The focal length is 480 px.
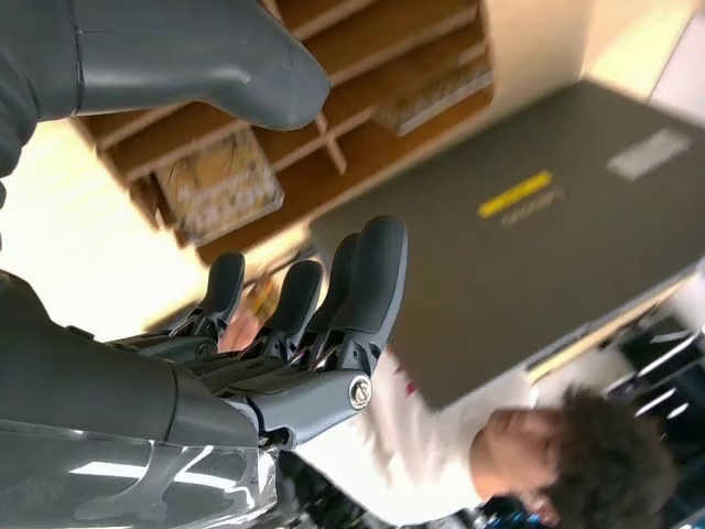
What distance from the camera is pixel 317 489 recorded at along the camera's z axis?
1985mm

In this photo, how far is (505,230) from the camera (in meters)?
0.42

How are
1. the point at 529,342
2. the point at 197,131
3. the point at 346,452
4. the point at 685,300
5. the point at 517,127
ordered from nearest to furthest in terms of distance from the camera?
the point at 197,131 < the point at 529,342 < the point at 517,127 < the point at 346,452 < the point at 685,300

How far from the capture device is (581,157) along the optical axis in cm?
45.0

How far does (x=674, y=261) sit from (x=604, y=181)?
0.328 feet

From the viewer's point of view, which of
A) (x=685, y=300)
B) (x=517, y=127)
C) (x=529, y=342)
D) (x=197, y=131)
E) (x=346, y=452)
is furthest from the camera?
(x=685, y=300)

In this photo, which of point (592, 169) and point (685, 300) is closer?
point (592, 169)

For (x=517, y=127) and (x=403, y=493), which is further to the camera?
(x=403, y=493)

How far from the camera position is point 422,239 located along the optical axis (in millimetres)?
437

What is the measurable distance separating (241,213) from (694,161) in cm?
38.1

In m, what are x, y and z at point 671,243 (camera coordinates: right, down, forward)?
(0.234, -0.016, 0.361)

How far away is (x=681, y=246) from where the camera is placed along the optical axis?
0.36 metres

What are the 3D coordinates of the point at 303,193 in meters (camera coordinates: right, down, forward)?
(-0.028, -0.039, 0.264)

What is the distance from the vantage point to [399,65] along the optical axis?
0.25 meters

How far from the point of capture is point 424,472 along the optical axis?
0.90 metres

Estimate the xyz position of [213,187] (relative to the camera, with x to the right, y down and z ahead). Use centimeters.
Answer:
(-7.1, -3.9, 23.9)

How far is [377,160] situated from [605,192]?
0.25m

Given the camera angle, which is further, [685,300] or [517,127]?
[685,300]

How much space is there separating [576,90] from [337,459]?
69.0cm

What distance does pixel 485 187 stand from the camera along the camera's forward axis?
458 millimetres

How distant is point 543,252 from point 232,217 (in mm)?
263

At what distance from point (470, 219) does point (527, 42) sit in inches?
6.92

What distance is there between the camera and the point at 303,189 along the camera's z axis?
265 millimetres
